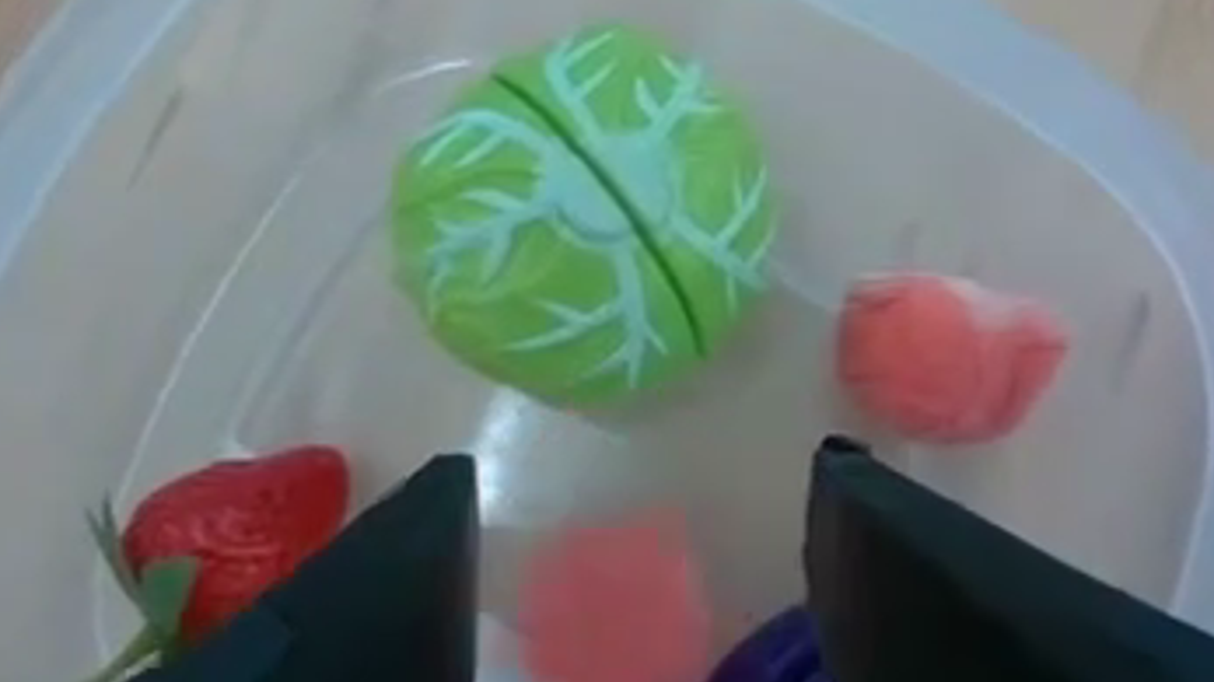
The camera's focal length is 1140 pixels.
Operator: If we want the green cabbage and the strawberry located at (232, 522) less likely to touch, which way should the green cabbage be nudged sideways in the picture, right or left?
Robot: right
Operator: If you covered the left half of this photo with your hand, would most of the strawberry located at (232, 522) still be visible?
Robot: no
